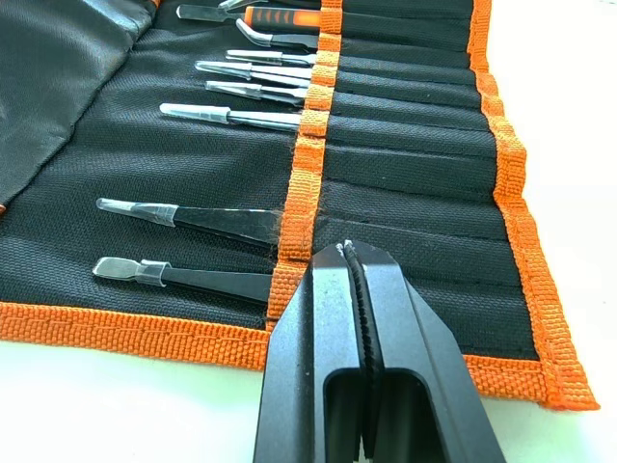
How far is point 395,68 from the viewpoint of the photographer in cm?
16.5

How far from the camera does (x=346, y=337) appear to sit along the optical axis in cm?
6.2

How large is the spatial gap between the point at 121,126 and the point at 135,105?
1.4 centimetres

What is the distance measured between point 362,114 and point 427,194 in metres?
0.041

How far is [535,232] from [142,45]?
0.174 m

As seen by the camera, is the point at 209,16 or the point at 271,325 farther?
the point at 209,16

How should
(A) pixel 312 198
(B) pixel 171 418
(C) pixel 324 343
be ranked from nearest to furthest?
1. (C) pixel 324 343
2. (B) pixel 171 418
3. (A) pixel 312 198

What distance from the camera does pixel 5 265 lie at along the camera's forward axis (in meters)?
0.100

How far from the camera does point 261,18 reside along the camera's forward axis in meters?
0.172

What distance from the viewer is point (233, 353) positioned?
8.9 cm

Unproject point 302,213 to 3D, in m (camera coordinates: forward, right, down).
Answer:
(0.112, -0.002, -0.004)

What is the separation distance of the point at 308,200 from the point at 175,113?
0.064 m

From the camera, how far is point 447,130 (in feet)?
0.442

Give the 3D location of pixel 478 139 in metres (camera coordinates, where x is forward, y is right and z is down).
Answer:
(0.129, 0.059, -0.031)

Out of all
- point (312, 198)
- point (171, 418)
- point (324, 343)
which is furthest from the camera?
point (312, 198)

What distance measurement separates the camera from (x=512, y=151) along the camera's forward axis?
0.122 meters

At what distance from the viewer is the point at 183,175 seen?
0.391ft

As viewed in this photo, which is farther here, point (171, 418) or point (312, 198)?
point (312, 198)

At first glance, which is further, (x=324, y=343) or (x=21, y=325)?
(x=21, y=325)

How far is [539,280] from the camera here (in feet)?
0.345

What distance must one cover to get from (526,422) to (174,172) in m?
0.118

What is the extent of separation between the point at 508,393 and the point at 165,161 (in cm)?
11.8

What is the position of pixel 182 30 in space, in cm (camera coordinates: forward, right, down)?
(17.9, -6.1, -9.5)
